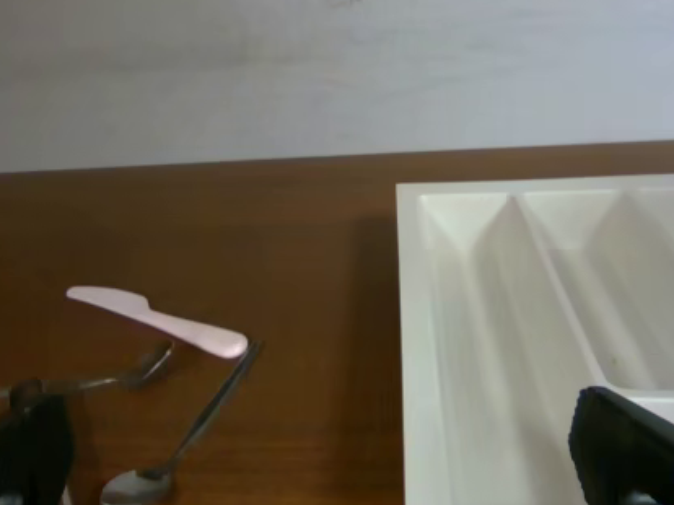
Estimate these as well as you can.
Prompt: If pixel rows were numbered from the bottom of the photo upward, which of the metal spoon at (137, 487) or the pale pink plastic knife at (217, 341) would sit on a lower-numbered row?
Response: the metal spoon

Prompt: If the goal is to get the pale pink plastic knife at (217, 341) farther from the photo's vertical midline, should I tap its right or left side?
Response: right

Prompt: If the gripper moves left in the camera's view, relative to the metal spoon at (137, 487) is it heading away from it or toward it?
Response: toward it

